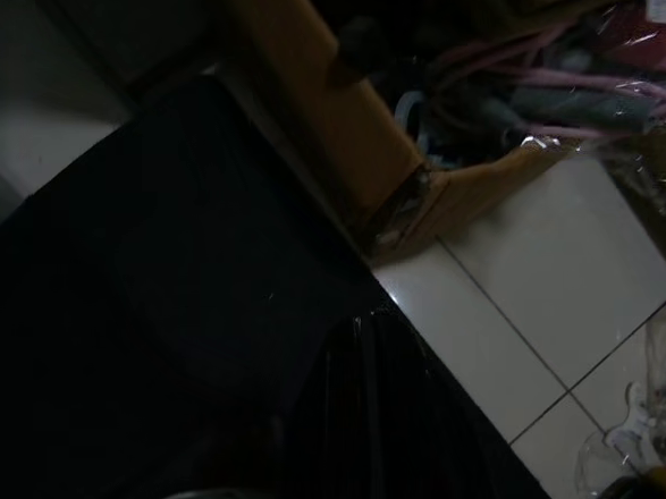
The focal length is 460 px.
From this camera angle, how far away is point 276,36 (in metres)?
0.442

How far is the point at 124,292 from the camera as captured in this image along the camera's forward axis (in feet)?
2.137

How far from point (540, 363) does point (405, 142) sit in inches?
17.57

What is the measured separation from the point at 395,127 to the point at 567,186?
46.5 cm

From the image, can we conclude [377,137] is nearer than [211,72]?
Yes

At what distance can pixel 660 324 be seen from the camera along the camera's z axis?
69.0 centimetres

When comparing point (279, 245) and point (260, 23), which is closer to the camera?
point (260, 23)

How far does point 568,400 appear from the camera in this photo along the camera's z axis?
2.161 ft

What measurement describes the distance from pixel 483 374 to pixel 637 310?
258mm

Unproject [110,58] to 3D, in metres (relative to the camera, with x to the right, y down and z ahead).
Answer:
(-0.274, -0.236, 0.553)

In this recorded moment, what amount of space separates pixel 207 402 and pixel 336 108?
17.07 inches

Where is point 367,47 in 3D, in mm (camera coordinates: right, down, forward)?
(29, -174, 389)

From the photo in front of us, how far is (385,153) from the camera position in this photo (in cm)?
40.6

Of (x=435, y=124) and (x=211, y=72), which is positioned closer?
(x=435, y=124)

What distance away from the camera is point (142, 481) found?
61.2 centimetres

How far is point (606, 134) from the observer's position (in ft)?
1.193

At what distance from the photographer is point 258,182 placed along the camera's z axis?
690 millimetres

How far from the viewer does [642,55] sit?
36.0cm

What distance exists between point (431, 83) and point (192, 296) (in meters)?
0.426

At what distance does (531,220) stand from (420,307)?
22.6 cm

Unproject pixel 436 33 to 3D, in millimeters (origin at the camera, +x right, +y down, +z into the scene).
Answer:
(100, -210, 440)
